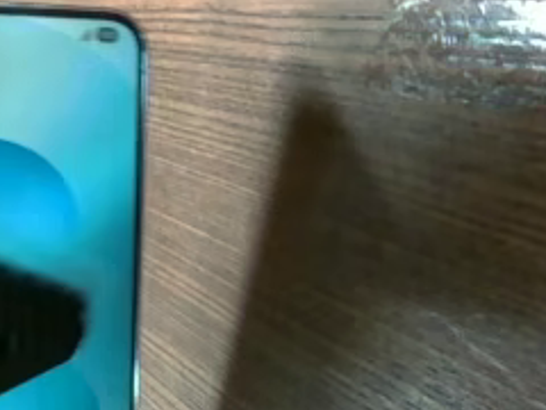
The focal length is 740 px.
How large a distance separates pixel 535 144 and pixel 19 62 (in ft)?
0.298

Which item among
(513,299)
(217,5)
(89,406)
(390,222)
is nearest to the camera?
(513,299)

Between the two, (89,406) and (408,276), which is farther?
(89,406)

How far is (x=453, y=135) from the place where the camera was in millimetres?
131

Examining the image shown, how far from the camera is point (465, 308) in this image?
12.7 cm

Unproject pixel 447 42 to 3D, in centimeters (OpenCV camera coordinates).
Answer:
(3.0, -2.8, 13.3)

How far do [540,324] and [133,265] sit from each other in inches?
3.23

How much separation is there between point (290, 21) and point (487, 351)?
0.083 meters

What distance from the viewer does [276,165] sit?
16.7cm

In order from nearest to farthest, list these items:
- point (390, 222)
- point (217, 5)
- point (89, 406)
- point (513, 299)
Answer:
point (513, 299), point (390, 222), point (89, 406), point (217, 5)

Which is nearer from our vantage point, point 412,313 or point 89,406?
point 412,313

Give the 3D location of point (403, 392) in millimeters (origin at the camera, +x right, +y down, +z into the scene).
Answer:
(24, 34, 135)

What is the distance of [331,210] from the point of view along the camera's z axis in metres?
0.153

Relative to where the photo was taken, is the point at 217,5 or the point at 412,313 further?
the point at 217,5

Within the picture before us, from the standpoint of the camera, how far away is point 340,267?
5.89 inches

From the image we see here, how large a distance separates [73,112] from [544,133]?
0.277 ft

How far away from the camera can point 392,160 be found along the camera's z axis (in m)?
0.141

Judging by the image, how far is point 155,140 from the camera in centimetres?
20.9

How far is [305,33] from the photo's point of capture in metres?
0.162

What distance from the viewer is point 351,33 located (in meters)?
0.151

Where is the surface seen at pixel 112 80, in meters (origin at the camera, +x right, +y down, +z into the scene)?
(-0.032, -0.024, 0.145)

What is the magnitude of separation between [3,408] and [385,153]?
0.095 meters

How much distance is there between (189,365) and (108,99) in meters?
0.078
